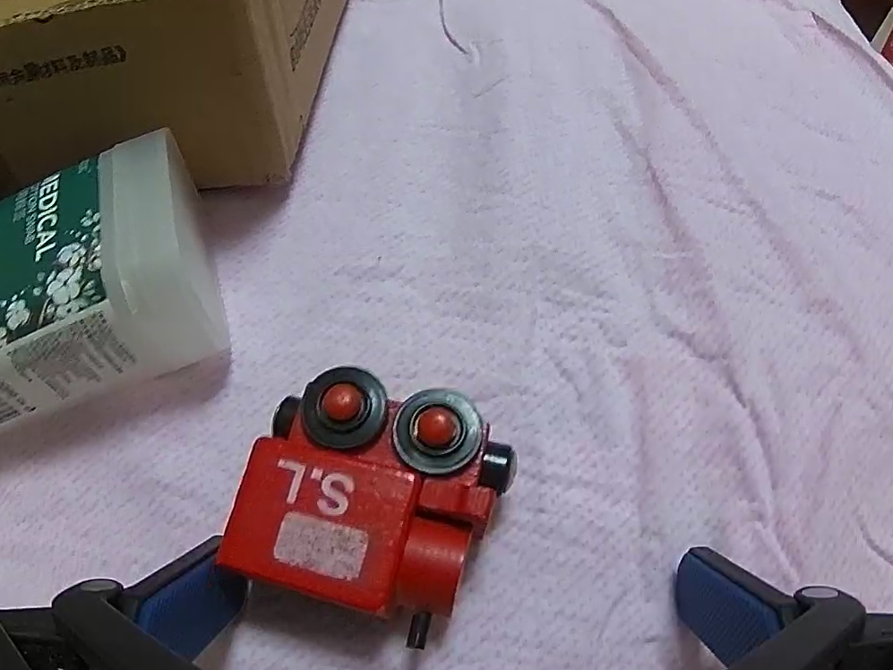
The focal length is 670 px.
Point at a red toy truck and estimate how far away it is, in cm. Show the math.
Pixel: (365, 498)
Edge pixels: (253, 444), (478, 539)
Size in pixels = sqrt((478 - 253)**2 + (539 - 444)**2) = 244 px
Actual size ~ 5.1 cm
Distance = focal length * actual size / size in pixels = 670 * 5.1 / 244 = 14.0 cm
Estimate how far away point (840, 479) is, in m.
0.157
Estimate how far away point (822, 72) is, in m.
0.242
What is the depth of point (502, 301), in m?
0.184
